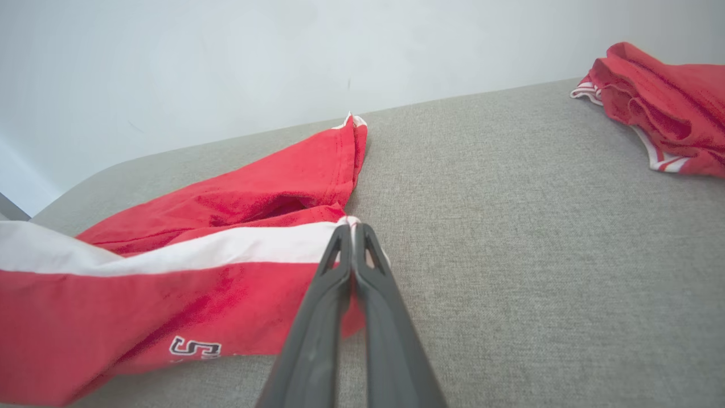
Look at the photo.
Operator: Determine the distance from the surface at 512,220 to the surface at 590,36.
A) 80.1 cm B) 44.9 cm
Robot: B) 44.9 cm
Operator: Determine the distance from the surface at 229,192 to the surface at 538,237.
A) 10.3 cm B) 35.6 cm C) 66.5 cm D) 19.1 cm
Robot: D) 19.1 cm
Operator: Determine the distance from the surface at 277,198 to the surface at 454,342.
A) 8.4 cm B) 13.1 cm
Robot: B) 13.1 cm
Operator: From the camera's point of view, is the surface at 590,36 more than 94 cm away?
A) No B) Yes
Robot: A) No
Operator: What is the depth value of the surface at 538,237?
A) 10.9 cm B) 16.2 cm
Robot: B) 16.2 cm
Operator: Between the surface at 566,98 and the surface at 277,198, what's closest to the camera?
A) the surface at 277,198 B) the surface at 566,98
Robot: A) the surface at 277,198
